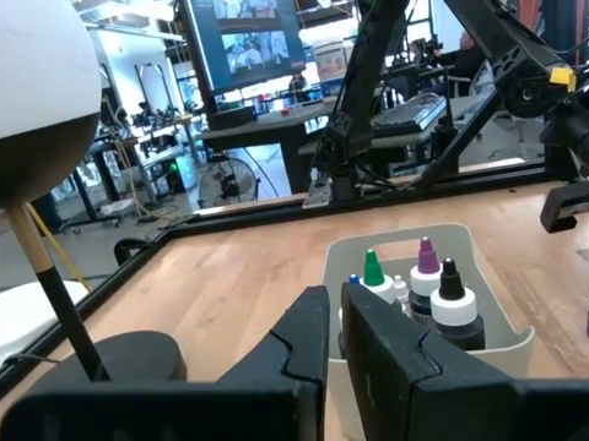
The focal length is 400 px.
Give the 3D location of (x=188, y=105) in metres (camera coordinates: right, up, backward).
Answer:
(-1.253, 1.352, -4.691)

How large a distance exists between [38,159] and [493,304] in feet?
1.130

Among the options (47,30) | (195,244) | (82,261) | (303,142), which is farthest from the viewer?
(82,261)

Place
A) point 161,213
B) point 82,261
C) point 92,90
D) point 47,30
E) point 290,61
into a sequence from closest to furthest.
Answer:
point 47,30 < point 92,90 < point 290,61 < point 82,261 < point 161,213

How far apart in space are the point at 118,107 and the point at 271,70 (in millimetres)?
3389

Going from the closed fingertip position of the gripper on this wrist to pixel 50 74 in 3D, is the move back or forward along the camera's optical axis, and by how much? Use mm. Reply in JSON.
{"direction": "forward", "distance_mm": 135}

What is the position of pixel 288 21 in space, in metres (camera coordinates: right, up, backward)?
(-0.021, 0.740, -1.476)

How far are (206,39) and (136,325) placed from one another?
0.893 meters

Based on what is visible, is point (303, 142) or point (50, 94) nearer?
point (50, 94)

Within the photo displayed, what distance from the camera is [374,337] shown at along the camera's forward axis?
0.249 ft

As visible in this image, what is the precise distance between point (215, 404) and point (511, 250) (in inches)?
20.69

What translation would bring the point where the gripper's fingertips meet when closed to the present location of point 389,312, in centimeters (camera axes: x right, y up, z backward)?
(1.0, 0.1, 2.5)

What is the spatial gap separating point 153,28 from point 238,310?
493.3cm

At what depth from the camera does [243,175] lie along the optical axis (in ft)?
11.445

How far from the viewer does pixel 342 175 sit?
2.399 ft

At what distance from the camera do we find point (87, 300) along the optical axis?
57.8 centimetres

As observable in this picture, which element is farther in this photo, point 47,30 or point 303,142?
point 303,142

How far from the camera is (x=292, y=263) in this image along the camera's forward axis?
58.5 cm

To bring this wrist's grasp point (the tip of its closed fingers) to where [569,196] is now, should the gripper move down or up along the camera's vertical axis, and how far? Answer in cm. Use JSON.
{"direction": "up", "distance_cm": 4.2}

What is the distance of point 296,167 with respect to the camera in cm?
118.2

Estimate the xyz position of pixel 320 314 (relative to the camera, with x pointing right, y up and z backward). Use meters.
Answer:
(0.006, -0.020, -0.084)

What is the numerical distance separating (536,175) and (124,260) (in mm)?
764

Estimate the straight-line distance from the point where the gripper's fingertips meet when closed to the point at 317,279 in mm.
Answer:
417

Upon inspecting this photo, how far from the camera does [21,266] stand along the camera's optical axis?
140.39 inches

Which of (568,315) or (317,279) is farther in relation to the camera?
(317,279)

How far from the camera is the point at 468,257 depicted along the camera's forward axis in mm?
373

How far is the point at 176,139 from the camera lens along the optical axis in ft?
15.021
